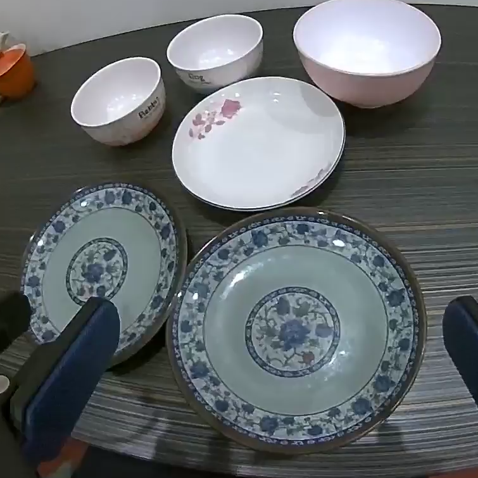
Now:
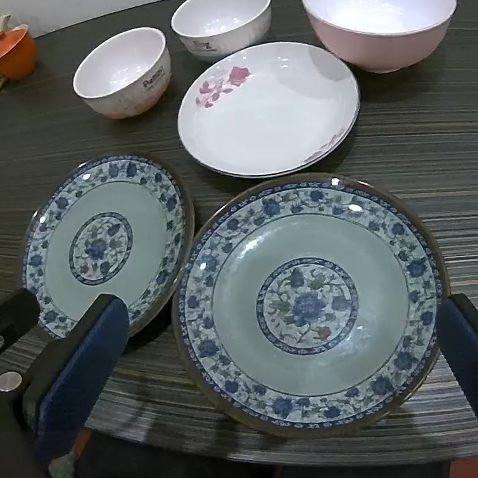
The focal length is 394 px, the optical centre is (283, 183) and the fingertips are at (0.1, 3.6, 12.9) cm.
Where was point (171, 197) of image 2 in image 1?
[165, 225]
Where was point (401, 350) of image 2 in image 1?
[379, 374]
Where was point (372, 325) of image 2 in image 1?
[353, 351]
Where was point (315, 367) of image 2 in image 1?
[300, 389]
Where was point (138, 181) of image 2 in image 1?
[134, 209]
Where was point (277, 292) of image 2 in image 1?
[265, 319]
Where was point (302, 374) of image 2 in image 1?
[288, 395]
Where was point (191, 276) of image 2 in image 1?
[184, 303]
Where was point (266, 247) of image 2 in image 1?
[255, 276]
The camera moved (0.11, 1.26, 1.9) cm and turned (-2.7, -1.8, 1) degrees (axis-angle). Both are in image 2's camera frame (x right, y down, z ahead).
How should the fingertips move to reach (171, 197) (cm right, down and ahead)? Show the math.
In image 1: (165, 225)
Lens distortion: too large to triangulate
Depth ≈ 32.4 cm
Right of the camera ≈ -9.5 cm
Down from the camera ≈ 1.2 cm
Offset = (right, down, depth) - fingertips = (-9.5, 1.2, 32.4) - (0.1, 3.6, 12.9) = (-9.6, -2.4, 19.5) cm
Would the fingertips close on that exact spot? no
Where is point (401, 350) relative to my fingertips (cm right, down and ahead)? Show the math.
In image 1: (379, 374)
Lens distortion: too large to triangulate
Depth ≈ 23.6 cm
Right of the camera ≈ 7.8 cm
Down from the camera ≈ 11.1 cm
Offset = (right, down, depth) - fingertips = (7.8, 11.1, 23.6) - (0.1, 3.6, 12.9) = (7.7, 7.5, 10.7) cm
Would the fingertips close on that exact spot? no
